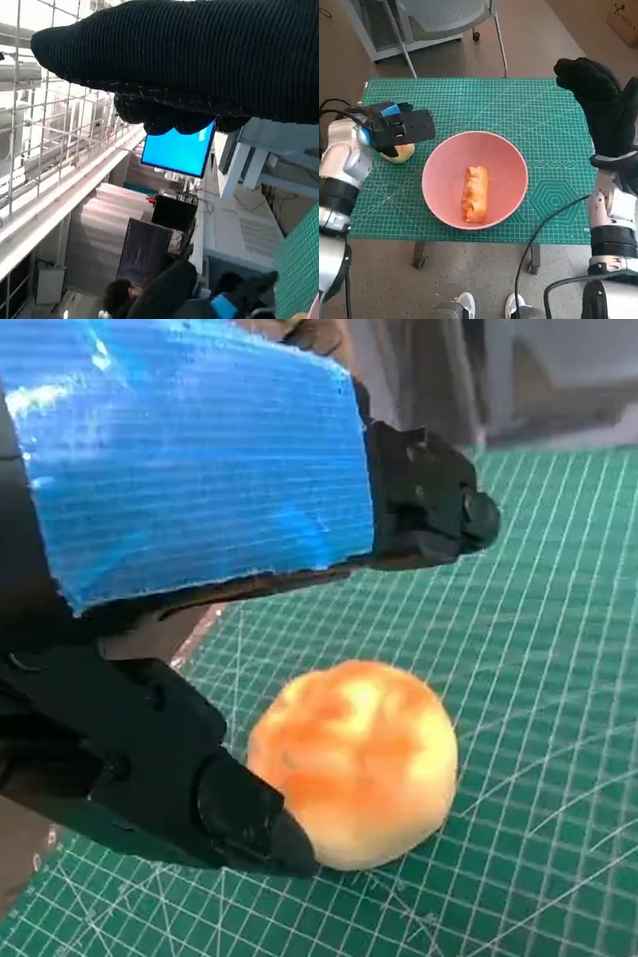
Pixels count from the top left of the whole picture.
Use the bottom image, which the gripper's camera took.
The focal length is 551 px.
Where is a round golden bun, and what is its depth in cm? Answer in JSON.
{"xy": [359, 758], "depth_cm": 17.5}
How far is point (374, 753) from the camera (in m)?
0.176
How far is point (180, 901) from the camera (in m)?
0.211
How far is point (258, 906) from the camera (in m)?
0.202
